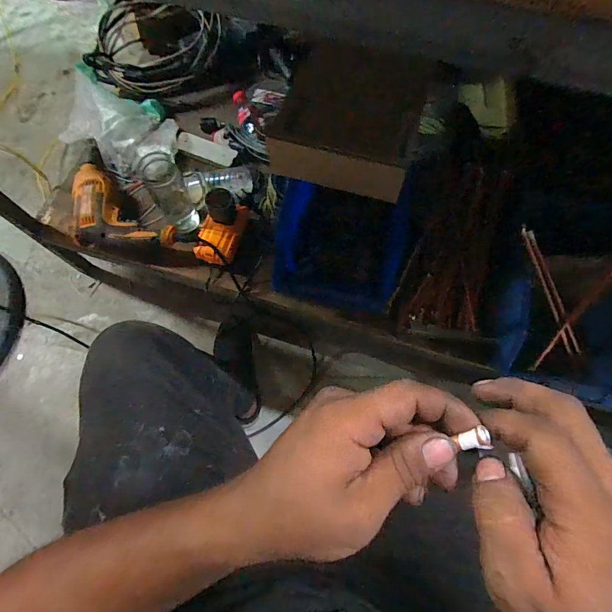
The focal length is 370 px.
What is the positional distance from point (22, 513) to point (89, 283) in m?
0.538

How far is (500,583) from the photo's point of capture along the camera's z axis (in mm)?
166

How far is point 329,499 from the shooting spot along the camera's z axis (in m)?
0.177

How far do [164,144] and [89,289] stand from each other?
1.422 ft

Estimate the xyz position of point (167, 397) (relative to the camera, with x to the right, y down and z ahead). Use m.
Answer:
(-0.154, 0.102, 0.414)

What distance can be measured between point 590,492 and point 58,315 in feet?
3.539

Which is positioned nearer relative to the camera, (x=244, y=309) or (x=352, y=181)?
(x=352, y=181)

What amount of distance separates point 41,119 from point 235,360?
1.040 metres

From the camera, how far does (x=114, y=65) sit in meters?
0.835

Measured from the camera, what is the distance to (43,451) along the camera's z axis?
0.852 m

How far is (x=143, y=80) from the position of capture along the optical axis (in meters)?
0.849

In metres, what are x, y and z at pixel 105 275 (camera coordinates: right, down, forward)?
(-0.536, -0.082, 0.999)

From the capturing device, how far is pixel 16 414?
85.0 cm

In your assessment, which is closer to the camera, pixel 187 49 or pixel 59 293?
pixel 187 49

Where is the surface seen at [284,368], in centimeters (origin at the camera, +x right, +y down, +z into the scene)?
(-5.3, 15.3, 90.7)

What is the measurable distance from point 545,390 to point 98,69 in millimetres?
1048

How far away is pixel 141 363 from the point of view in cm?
41.7

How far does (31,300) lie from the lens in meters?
0.976

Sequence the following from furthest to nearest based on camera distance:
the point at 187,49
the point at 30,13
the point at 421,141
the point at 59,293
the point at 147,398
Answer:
the point at 30,13, the point at 59,293, the point at 187,49, the point at 421,141, the point at 147,398

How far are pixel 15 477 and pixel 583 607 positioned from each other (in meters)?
1.039

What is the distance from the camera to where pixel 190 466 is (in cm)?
40.3

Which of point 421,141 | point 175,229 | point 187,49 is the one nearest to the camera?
point 421,141

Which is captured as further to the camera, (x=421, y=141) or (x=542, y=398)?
(x=421, y=141)
